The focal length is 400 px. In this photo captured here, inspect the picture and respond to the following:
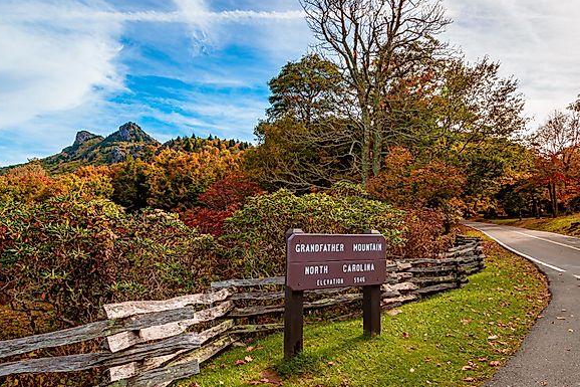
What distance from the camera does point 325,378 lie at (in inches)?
214

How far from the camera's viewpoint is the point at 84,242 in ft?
20.5

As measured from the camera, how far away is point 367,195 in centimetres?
1502

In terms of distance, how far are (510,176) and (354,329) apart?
18.9 m

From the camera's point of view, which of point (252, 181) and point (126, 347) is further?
point (252, 181)

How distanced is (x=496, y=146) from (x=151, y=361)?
20463 millimetres

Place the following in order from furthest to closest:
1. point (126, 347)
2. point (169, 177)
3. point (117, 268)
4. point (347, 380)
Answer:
point (169, 177)
point (117, 268)
point (347, 380)
point (126, 347)

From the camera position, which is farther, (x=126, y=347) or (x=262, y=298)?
(x=262, y=298)

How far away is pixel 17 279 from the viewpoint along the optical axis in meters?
6.15

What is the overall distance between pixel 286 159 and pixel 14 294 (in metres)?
15.4

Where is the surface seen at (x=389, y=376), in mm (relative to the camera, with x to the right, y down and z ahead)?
(1331, 2460, 5547)

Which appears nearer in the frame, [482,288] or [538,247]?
[482,288]

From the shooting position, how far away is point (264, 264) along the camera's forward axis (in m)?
8.49

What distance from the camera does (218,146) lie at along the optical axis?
63490 millimetres

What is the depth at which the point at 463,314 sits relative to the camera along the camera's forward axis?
864cm

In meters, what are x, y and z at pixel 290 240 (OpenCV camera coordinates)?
(-0.01, 0.66, 5.64)

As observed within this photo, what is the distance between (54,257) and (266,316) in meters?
3.87

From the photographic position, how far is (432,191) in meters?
16.3

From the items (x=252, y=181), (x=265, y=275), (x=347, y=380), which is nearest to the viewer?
(x=347, y=380)

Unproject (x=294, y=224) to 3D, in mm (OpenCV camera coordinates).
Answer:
(74, 646, 8451)

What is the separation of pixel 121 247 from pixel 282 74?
2131 centimetres

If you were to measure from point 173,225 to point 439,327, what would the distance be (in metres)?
5.45

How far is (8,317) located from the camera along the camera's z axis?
7.72 m
